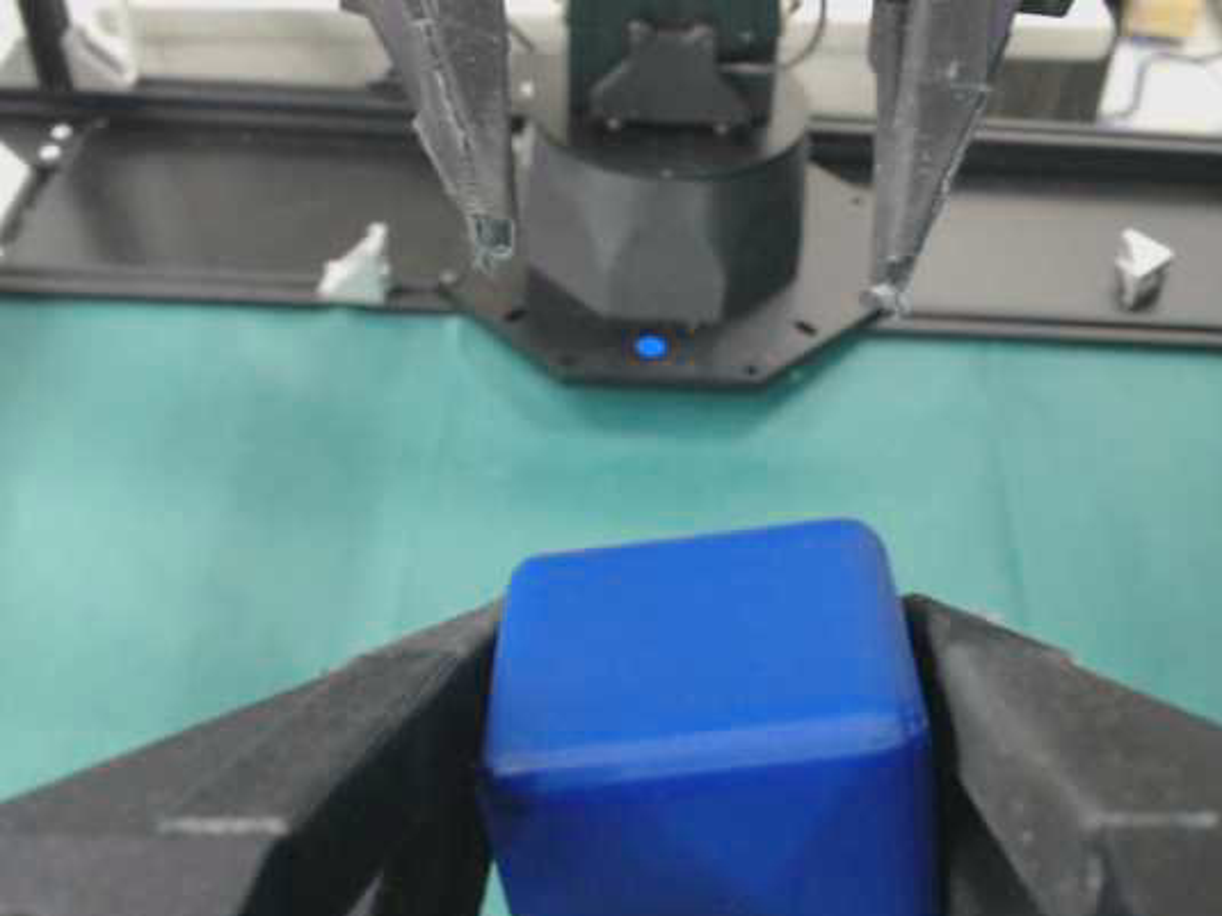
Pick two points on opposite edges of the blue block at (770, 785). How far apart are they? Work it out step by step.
Real size: about 3.9 cm
Opposite edges: (487, 817), (929, 768)
Apparent size = sqrt((929 - 487)^2 + (817 - 768)^2) = 445 px
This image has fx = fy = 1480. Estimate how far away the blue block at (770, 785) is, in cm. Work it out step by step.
Depth = focal length * real size / apparent size = 1480 * 3.9 / 445 = 13.0 cm
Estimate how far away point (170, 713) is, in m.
0.506
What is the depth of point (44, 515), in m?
0.557
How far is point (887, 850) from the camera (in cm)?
13.0
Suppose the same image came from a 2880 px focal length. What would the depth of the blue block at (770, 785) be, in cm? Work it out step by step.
Depth = focal length * real size / apparent size = 2880 * 3.9 / 445 = 25.2 cm
